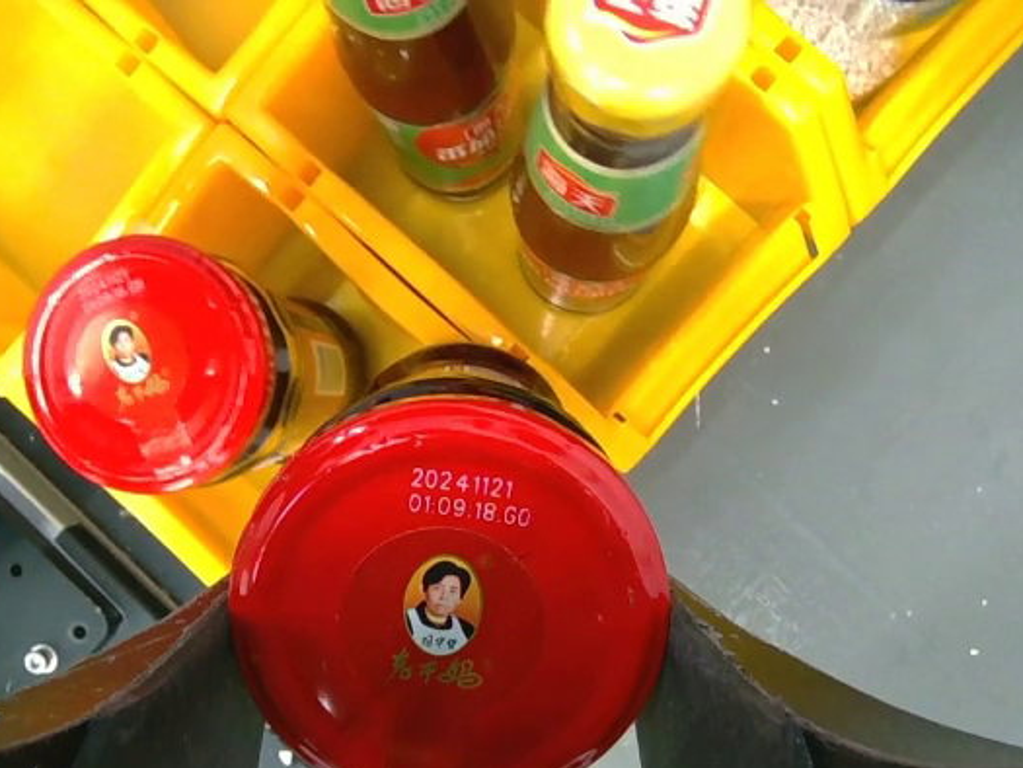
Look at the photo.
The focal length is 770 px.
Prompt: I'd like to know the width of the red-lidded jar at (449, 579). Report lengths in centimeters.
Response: Approximately 6.5 centimeters

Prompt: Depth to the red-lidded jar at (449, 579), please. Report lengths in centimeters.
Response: Approximately 11.1 centimeters

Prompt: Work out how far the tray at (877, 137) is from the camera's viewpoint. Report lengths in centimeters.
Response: Approximately 25.4 centimeters

